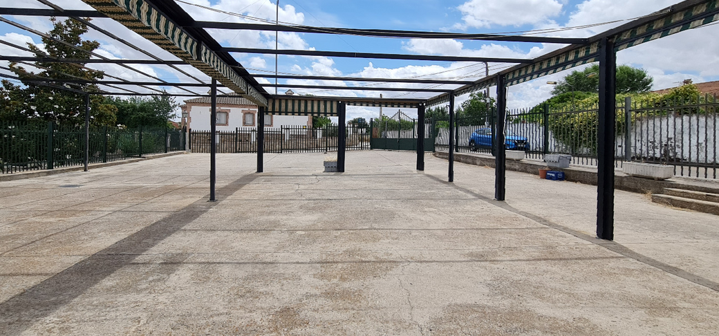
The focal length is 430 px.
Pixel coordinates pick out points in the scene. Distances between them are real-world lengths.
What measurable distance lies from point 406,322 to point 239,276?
1.89m

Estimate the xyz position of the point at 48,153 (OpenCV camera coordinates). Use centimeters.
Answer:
(-1119, -51, 1473)

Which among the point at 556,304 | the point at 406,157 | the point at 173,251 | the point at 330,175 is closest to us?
the point at 556,304

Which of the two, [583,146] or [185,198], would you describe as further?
[583,146]

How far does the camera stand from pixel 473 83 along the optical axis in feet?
38.1

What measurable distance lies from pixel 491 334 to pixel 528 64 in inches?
283

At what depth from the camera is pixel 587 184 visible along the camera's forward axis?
1293 centimetres

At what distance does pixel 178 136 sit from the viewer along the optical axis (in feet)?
101

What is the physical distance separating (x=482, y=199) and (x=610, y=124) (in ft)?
13.0

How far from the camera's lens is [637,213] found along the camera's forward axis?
329 inches

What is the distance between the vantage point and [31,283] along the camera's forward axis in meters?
3.95

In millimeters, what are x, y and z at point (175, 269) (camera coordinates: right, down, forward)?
(-2001, 1105, 4505)

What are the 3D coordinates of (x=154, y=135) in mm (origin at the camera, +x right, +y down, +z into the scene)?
(-12738, -2027, 25828)

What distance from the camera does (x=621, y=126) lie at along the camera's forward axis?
53.1ft

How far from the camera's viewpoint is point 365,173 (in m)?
16.3

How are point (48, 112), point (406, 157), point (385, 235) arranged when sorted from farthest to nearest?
point (406, 157) → point (48, 112) → point (385, 235)

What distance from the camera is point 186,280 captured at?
4.15 metres

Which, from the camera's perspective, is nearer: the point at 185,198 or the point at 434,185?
the point at 185,198

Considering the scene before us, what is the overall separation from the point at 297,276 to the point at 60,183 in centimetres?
1146

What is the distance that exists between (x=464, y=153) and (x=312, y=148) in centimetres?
1396

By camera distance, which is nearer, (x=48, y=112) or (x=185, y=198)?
(x=185, y=198)

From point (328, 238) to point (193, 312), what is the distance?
2753mm

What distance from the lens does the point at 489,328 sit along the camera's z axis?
128 inches
